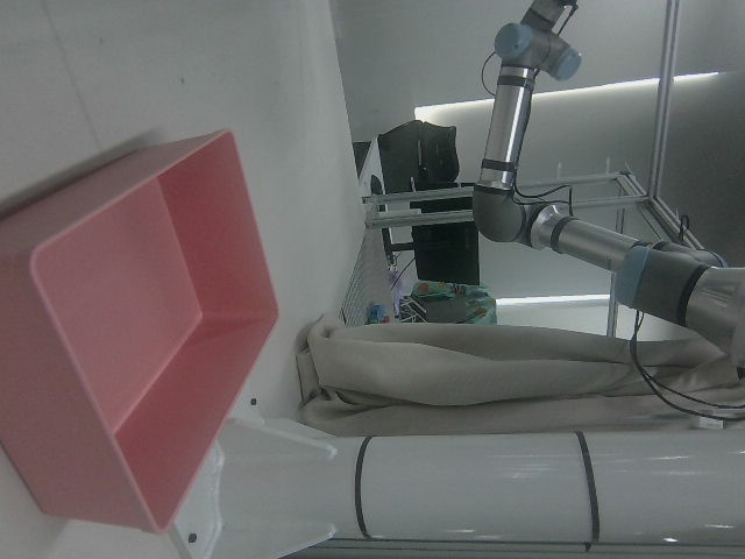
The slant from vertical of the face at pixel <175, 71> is 90 deg.
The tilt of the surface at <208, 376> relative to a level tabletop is 89 deg.
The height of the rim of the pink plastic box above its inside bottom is 10 centimetres.
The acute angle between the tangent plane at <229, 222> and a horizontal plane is 90 deg.
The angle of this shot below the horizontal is 10 deg.
